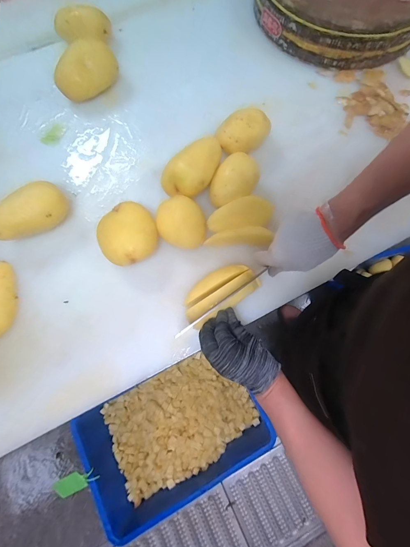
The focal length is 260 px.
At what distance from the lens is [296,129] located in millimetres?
563

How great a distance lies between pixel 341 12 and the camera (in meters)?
0.541

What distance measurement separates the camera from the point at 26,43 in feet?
2.044

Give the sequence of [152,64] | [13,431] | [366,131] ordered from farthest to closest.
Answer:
[152,64] > [366,131] > [13,431]

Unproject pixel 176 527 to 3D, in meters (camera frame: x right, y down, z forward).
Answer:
(-0.111, 1.045, 1.195)

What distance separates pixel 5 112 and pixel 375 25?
0.839 metres

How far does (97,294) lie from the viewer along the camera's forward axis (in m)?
0.480

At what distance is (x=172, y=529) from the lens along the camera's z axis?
3.917ft

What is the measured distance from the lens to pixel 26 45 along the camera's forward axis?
0.621m

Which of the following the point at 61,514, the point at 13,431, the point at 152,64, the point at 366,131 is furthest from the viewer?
the point at 61,514

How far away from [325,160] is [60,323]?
0.618 metres

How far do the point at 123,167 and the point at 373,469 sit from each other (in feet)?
1.918

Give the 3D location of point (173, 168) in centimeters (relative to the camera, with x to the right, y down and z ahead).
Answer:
(-5.4, -18.8, 45.0)

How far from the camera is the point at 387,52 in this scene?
55.2 centimetres

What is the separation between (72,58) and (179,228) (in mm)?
420

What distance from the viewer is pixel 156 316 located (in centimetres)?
46.9

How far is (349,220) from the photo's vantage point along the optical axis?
0.327 metres

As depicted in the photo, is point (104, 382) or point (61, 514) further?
point (61, 514)

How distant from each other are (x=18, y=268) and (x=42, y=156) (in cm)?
24.6

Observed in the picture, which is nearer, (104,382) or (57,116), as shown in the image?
(104,382)

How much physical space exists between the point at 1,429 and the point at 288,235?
52.1cm

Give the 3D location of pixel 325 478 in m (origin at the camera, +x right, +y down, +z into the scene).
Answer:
(0.133, 0.223, 0.301)
